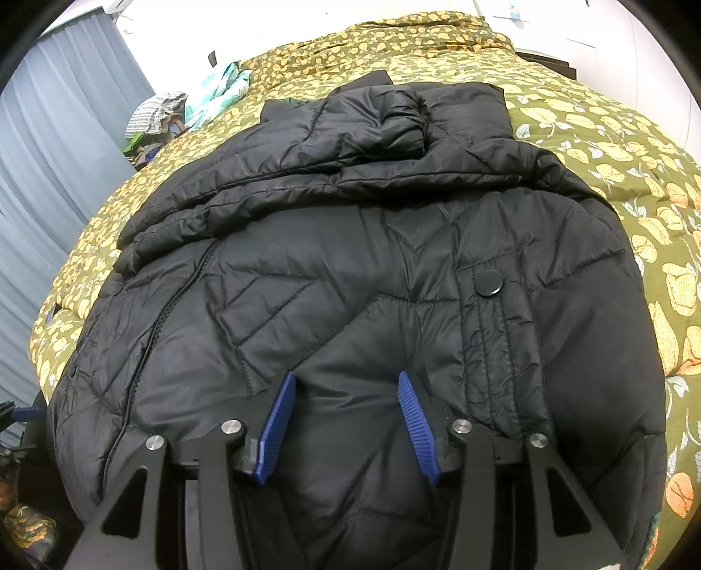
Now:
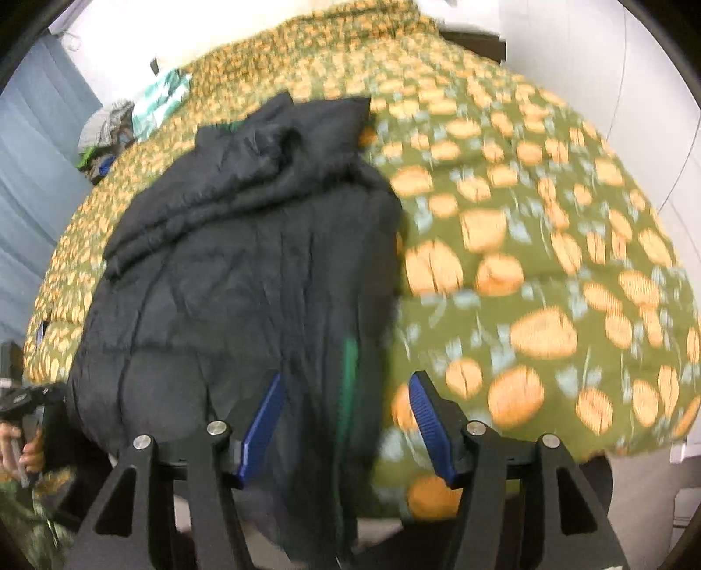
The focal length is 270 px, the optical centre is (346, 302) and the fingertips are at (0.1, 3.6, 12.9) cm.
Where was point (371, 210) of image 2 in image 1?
[608, 227]
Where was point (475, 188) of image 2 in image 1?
[657, 228]
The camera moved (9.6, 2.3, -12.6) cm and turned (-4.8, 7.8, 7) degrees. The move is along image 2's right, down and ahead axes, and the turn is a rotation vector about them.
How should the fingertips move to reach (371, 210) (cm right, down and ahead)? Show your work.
Same point in image 1: (608, 227)
Lens distortion: too large to triangulate
Depth ≈ 22.3 cm
Right of the camera ≈ 2.2 cm
Down from the camera ≈ -8.0 cm
From the fingertips = (right, down, depth) − fingertips = (2.2, -8.0, 22.3) − (0.1, 3.6, 12.9) = (2.1, -11.6, 9.4) cm
If I closed now, would that point be between the fingertips? no
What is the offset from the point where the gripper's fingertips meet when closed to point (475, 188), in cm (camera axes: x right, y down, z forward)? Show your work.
Same point in image 1: (657, 228)
Lens distortion: too large to triangulate
Depth ≈ 25.0 cm
Right of the camera ≈ 14.1 cm
Down from the camera ≈ -12.4 cm
From the fingertips = (right, down, depth) − fingertips = (14.1, -12.4, 25.0) − (0.1, 3.6, 12.9) = (14.0, -16.0, 12.1) cm
If I closed now, would that point be between the fingertips? no
